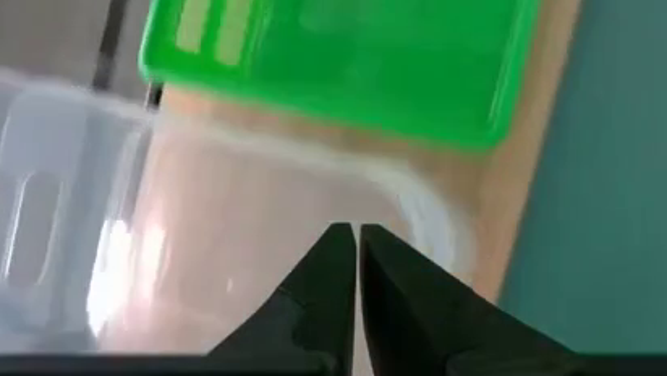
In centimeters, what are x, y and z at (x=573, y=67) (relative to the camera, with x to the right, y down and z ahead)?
(10.9, -5.5, 24.0)

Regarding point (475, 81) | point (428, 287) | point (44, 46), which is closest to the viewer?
point (428, 287)

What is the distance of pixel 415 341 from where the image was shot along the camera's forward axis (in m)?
0.069

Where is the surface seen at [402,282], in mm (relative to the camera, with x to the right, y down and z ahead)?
(10, 14, 78)

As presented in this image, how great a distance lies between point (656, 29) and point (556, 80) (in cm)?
6.1

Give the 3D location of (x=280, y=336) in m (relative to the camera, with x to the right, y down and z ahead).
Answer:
(-0.006, 0.017, 0.062)

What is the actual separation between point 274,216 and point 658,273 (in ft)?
0.556

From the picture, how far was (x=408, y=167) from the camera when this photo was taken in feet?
0.754

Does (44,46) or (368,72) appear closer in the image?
(368,72)

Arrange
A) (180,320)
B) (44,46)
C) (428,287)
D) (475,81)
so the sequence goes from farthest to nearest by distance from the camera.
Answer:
(44,46)
(180,320)
(475,81)
(428,287)

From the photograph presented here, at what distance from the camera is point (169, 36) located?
22.2cm

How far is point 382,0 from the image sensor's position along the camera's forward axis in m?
0.237

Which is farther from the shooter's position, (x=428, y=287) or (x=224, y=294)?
(x=224, y=294)

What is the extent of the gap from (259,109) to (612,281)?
7.02 inches

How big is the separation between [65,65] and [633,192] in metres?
1.742

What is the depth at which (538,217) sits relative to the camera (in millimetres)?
247

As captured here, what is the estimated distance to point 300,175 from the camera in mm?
252

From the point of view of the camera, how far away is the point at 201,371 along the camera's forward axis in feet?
0.115

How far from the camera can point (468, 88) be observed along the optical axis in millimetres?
221

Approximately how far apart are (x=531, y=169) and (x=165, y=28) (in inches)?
6.40

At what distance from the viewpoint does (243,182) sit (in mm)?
267

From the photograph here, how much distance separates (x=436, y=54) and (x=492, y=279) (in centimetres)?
9.7
